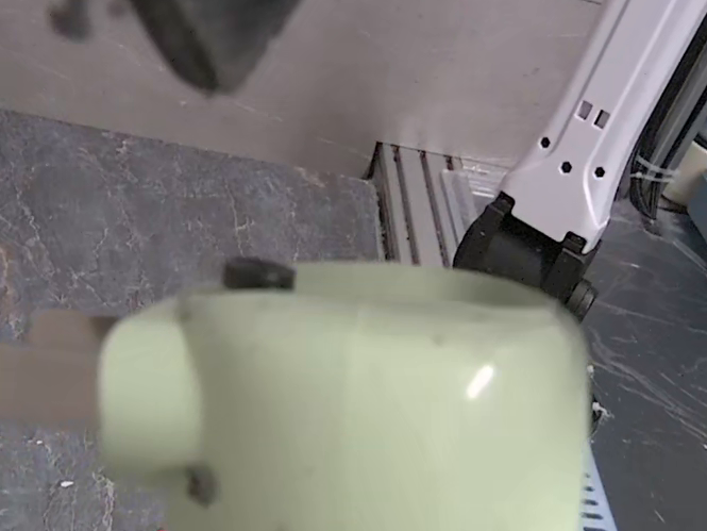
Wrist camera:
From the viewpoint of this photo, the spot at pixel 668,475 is 51 centimetres away.
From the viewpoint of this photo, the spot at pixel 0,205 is 57 centimetres away.
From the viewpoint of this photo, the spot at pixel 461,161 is 79 centimetres away.
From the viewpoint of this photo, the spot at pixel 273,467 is 5 centimetres away.
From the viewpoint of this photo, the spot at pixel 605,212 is 41 centimetres away.
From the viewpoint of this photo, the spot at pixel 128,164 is 65 centimetres away.
